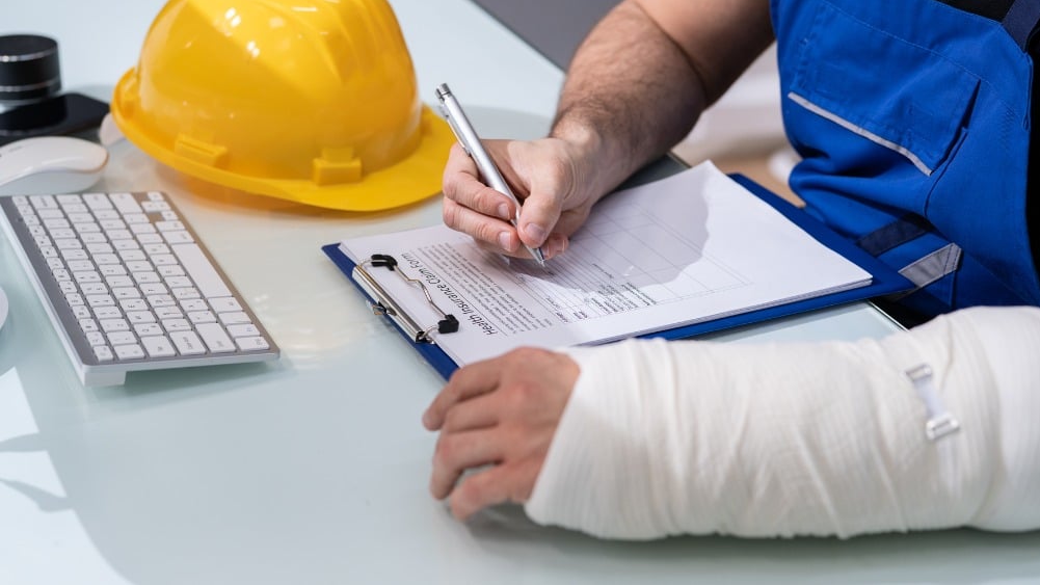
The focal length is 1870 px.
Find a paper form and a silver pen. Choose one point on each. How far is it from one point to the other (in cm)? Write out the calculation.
Paper form: at (615, 268), depth ≈ 122.3 cm
Silver pen: at (479, 155), depth ≈ 123.5 cm
Offset across the image ≈ 11.7 cm
Depth offset = 123.5 - 122.3 = 1.2 cm
Straight-line distance = sqrt(offset across the image^2 + depth offset^2) = sqrt(11.7^2 + 1.2^2) = 11.8 cm
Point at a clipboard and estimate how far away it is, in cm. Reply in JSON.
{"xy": [699, 328], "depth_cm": 115.3}
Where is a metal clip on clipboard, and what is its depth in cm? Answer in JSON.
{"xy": [393, 309], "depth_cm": 115.8}
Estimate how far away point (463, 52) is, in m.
1.550
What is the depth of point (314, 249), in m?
1.249
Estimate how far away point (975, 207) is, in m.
1.284
